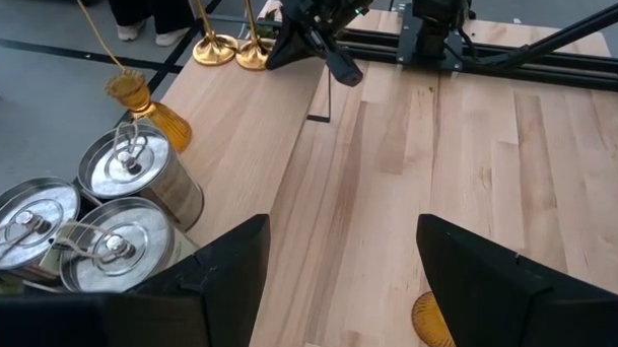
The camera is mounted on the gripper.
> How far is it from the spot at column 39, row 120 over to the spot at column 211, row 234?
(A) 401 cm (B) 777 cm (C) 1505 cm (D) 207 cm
D
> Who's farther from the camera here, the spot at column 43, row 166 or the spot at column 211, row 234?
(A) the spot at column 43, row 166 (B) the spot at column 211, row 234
A
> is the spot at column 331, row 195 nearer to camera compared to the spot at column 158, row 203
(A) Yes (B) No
B
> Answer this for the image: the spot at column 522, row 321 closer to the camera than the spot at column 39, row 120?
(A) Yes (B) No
A
